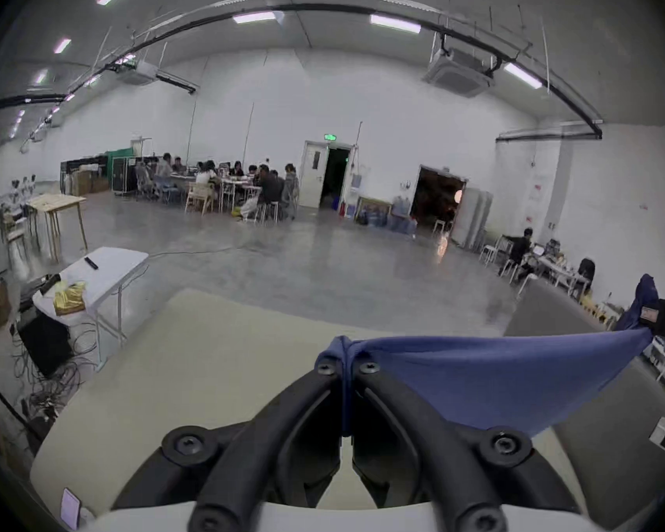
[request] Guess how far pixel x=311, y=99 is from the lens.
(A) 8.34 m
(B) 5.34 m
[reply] B
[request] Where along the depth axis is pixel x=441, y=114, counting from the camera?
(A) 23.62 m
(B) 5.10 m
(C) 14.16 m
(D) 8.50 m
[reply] B
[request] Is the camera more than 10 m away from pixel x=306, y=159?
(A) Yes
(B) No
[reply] B
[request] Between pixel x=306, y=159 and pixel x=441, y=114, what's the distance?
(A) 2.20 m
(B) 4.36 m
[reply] B
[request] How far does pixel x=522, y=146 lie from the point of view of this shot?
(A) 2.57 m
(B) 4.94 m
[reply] B
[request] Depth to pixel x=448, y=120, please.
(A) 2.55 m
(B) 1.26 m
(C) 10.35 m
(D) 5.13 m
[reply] D
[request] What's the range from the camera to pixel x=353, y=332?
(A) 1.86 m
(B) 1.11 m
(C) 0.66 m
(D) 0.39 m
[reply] B
